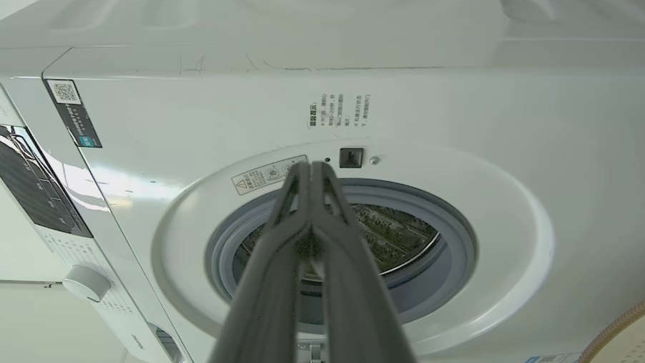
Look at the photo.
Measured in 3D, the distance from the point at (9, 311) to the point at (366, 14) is 207 cm.
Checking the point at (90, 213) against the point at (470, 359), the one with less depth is the point at (90, 213).
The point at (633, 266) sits 45 cm from the camera.
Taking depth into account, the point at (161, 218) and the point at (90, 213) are 8 cm apart.
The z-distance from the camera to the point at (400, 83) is 26 cm.
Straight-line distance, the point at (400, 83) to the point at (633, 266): 43 cm.
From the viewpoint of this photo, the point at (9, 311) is 155 cm away.
